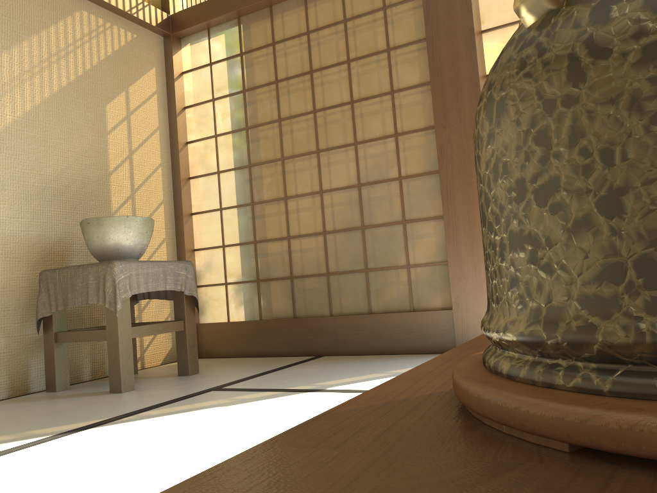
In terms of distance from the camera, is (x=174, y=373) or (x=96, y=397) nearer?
(x=96, y=397)

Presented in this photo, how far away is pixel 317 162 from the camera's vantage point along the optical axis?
3466 mm

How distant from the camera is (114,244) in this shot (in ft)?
9.07

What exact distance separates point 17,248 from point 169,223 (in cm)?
110

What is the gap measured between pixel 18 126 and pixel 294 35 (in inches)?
66.1

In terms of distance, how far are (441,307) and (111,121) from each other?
2263 mm

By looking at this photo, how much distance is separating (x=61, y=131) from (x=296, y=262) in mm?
1521

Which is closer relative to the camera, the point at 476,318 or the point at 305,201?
the point at 476,318

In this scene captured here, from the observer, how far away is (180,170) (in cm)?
387

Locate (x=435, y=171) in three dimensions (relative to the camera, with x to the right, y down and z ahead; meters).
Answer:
(0.59, -0.41, 3.13)

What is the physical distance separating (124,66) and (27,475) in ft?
9.43

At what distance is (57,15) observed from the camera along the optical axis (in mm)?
3209

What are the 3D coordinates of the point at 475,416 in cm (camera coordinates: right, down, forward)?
(5, 6, 20)

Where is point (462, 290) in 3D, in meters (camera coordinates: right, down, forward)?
(0.69, 0.23, 2.95)

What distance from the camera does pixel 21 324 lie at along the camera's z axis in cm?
283

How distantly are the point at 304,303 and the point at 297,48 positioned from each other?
1.59 metres

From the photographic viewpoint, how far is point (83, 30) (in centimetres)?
336

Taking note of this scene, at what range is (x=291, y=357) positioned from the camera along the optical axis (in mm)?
3356

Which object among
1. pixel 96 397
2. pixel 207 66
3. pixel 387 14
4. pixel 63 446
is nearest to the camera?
pixel 63 446

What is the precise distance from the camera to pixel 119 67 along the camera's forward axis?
3.58 meters

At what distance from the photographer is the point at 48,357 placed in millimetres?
2753

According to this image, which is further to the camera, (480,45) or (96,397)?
(480,45)

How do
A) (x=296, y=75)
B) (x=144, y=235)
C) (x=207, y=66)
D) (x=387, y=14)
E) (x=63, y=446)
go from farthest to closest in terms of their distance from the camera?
(x=207, y=66)
(x=296, y=75)
(x=387, y=14)
(x=144, y=235)
(x=63, y=446)
